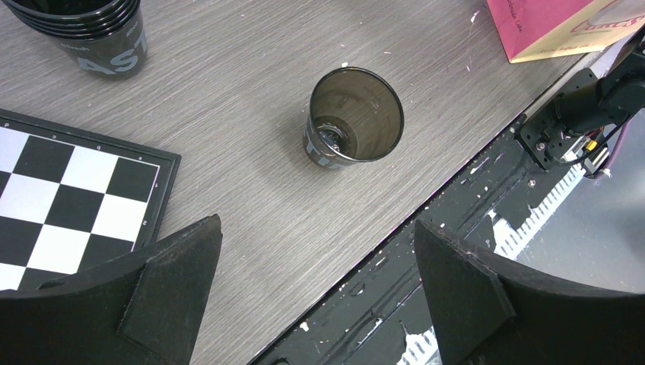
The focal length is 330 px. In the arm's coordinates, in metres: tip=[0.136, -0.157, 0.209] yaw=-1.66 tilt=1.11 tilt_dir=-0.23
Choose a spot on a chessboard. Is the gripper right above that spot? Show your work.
Chessboard: pixel (86, 182)
Where the gripper would land: (265, 241)
Gap right in the image ≈ -0.161 m
Gap up in the image ≈ 0.048 m
Image right, in the arm's axes = (cos(yaw), sin(yaw)) = (cos(-1.66), sin(-1.66)) = (-0.089, -0.996)
Image up, in the arm's axes = (-sin(yaw), cos(yaw)) = (0.996, -0.089)
Move = gap right × image right + gap up × image up = -0.161 × (-0.089, -0.996) + 0.048 × (0.996, -0.089) = (0.062, 0.156) m
Goal = tip + move = (0.136, -0.157) + (0.062, 0.156) = (0.198, -0.001) m
Length of the move = √(0.062² + 0.156²) = 0.168 m
Lined up (within 0.02 m)? 0.168 ≥ 0.02, so no
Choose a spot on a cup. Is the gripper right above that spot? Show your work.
Cup: pixel (352, 134)
Where the gripper would land: (265, 241)
Gap right in the image ≈ 0.089 m
Gap up in the image ≈ 0.116 m
Image right, in the arm's axes = (cos(yaw), sin(yaw)) = (cos(-1.66), sin(-1.66)) = (-0.089, -0.996)
Image up, in the arm's axes = (-sin(yaw), cos(yaw)) = (0.996, -0.089)
Move = gap right × image right + gap up × image up = 0.089 × (-0.089, -0.996) + 0.116 × (0.996, -0.089) = (0.108, -0.099) m
Goal = tip + move = (0.136, -0.157) + (0.108, -0.099) = (0.244, -0.256) m
Length of the move = √(0.108² + (-0.099)²) = 0.147 m
Lined up (within 0.02 m)? 0.147 ≥ 0.02, so no
